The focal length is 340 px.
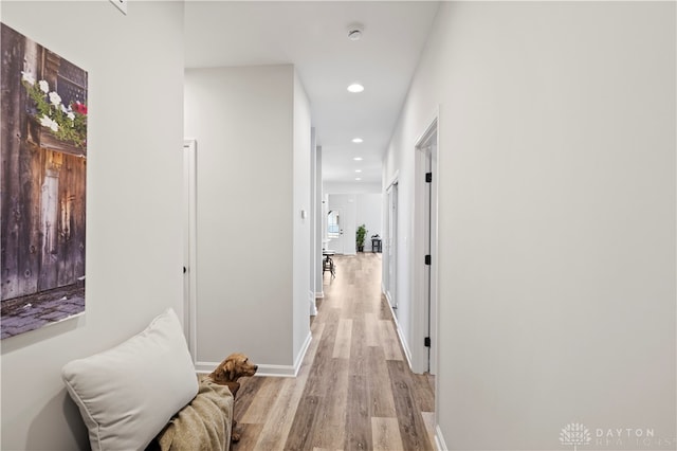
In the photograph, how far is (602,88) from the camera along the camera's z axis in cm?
71

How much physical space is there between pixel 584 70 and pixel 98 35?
1.54 metres

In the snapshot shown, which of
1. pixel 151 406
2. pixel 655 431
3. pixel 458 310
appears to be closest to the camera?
pixel 655 431

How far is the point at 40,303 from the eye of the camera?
39.5 inches

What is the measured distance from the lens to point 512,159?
113 centimetres

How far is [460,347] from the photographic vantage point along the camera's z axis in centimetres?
173

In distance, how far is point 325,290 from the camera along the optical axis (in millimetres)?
6840

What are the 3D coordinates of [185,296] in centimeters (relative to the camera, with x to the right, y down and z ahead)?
(-137, 64, 306)

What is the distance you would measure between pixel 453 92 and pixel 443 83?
9.4 inches

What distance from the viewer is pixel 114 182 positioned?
131 centimetres

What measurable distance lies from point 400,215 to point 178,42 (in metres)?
3.11

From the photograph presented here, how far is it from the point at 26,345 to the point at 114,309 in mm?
346

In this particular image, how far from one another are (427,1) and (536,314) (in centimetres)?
198

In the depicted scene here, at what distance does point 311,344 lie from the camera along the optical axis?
3.81 metres

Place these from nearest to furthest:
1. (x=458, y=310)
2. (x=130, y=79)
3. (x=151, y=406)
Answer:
(x=151, y=406)
(x=130, y=79)
(x=458, y=310)

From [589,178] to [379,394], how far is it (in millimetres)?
2430

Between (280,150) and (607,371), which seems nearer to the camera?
(607,371)

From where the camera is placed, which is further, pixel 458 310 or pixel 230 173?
pixel 230 173

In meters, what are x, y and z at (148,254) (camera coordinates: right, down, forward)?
(-0.85, 0.13, 1.53)

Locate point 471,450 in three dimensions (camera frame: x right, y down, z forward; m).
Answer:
(0.59, 1.00, 1.51)

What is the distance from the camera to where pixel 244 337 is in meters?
3.06

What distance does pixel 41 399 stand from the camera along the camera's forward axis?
40.4 inches

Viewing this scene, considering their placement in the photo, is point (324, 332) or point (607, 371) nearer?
point (607, 371)
